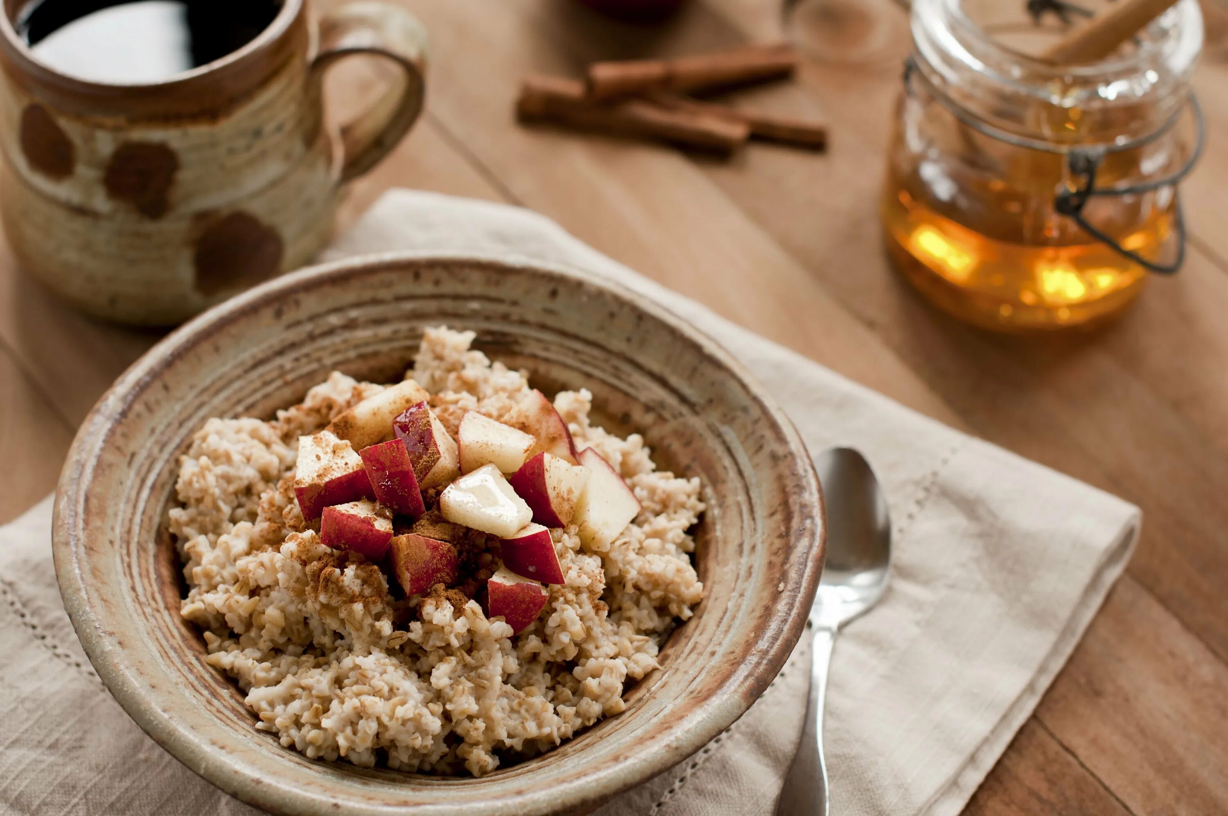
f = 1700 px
> Judging by the image, how wide do you think the cinnamon stick at pixel (x=624, y=117) is? Give it in m. Digits only.
0.011
> The cooked oatmeal porridge or the spoon bowl at pixel (x=851, y=539), which one's closer?
cooked oatmeal porridge
> how long is the cinnamon stick at pixel (x=624, y=117) actually, not in the image
Give it in m. Digits only.
0.070
> what length is the diced apple piece at pixel (x=603, y=503)
Give it in m. Digits only.
0.021
> Is it the cinnamon stick at pixel (x=624, y=117) or the diced apple piece at pixel (x=603, y=503) that's closer to the camera?
diced apple piece
> Determine the physical width of the cooked oatmeal porridge. Give it in m. Digits only.
0.106
